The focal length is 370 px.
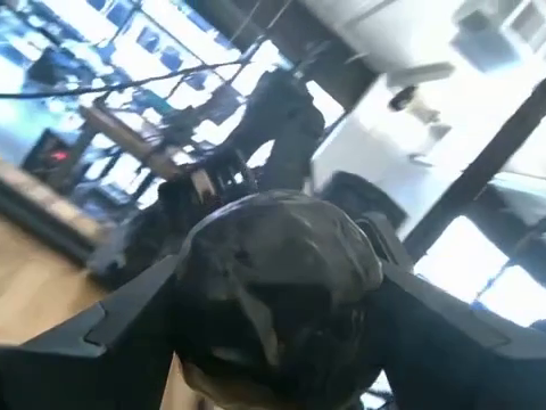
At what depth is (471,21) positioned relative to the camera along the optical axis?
2580 mm

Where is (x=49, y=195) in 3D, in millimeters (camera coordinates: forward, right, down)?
(662, -423, -18)

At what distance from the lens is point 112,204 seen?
254.5cm

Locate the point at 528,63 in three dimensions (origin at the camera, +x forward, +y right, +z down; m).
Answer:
(2.535, 1.660, -0.925)

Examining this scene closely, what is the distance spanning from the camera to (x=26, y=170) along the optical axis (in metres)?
2.043

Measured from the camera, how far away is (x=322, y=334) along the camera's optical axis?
0.085 metres

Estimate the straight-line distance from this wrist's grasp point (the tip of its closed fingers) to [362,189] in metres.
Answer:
0.178

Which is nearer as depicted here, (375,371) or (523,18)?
(375,371)

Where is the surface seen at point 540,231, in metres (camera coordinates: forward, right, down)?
(4.320, 2.975, 0.300)

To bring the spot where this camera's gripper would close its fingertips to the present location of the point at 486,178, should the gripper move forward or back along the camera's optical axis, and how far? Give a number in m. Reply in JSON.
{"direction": "forward", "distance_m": 0.521}

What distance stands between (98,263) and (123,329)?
0.554 metres

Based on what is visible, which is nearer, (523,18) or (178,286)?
(178,286)

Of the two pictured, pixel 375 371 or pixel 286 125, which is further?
pixel 286 125

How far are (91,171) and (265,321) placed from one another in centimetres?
282.7

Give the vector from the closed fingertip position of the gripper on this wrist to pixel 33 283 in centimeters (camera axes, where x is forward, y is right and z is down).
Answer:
(33.7, -31.0, 8.0)

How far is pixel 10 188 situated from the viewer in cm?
55.7

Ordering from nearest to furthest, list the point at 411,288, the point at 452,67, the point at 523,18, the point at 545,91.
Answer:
1. the point at 411,288
2. the point at 545,91
3. the point at 523,18
4. the point at 452,67

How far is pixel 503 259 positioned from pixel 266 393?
16.647ft

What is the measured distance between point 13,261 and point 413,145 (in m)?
4.345

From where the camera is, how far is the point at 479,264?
4404 mm

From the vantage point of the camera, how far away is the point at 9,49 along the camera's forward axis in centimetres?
353.0

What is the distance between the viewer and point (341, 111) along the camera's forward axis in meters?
4.393

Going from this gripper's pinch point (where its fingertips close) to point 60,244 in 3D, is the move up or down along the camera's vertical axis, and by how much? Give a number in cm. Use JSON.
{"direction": "down", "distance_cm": 4.0}

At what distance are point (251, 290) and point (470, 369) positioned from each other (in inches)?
1.74

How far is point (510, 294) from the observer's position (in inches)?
171.89

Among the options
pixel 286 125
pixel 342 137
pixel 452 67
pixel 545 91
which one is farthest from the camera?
pixel 342 137

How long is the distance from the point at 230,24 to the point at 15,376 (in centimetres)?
451.9
